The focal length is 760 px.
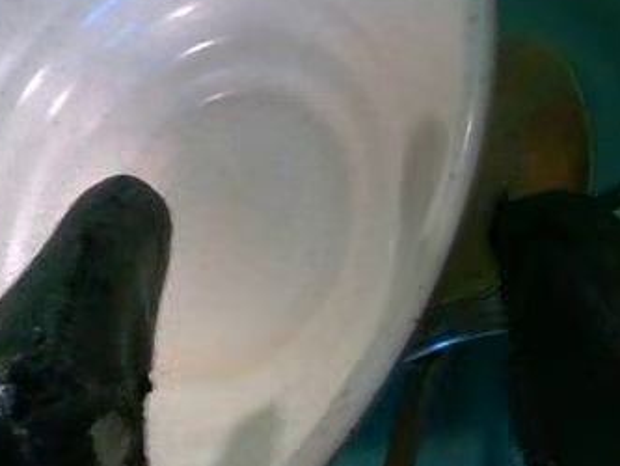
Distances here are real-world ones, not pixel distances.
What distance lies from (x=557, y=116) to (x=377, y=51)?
34 millimetres

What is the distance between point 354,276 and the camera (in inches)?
5.36

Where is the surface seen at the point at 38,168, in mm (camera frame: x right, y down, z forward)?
(-68, -16, 185)

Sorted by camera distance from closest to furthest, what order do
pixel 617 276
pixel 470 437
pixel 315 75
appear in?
pixel 617 276 → pixel 470 437 → pixel 315 75

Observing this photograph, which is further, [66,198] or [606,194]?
[66,198]

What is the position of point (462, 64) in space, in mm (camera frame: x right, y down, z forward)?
(18, -20, 90)

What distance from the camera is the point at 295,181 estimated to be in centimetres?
15.4

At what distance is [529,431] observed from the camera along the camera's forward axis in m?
0.09

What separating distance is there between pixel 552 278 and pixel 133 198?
0.161 ft

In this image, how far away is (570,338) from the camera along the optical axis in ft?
0.26

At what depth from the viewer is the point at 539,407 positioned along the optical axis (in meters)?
0.09

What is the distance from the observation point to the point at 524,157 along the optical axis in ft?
0.42

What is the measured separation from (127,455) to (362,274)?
69 millimetres

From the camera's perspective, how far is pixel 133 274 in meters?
0.08

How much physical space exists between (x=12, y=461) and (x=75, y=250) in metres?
0.02

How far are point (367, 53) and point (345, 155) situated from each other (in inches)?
0.79

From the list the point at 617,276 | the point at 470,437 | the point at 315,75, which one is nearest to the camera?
the point at 617,276

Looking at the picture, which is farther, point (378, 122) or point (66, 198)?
point (66, 198)

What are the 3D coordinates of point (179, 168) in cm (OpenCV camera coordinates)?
(-3.1, -1.5, 17.5)

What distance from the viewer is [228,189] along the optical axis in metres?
0.17

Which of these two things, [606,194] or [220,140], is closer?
[606,194]

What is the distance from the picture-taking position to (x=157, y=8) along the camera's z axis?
0.585ft

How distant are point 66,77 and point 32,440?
139 mm
